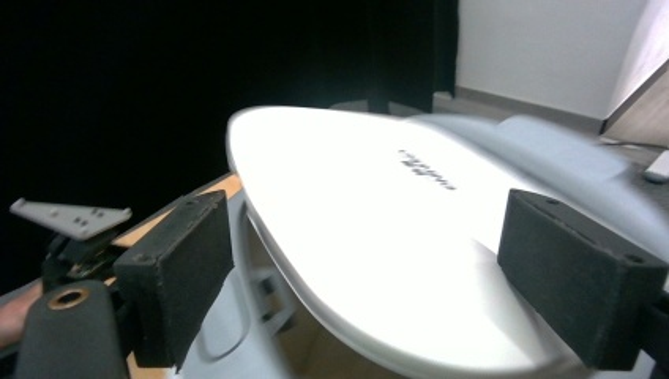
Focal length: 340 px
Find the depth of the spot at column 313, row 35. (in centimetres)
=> 140.0 cm
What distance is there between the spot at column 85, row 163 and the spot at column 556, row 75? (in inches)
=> 73.3 in
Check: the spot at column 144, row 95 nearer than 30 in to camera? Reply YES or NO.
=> NO
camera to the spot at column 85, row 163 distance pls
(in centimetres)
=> 103.9 cm
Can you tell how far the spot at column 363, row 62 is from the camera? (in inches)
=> 65.1 in
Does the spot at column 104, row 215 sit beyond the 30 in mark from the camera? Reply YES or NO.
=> NO
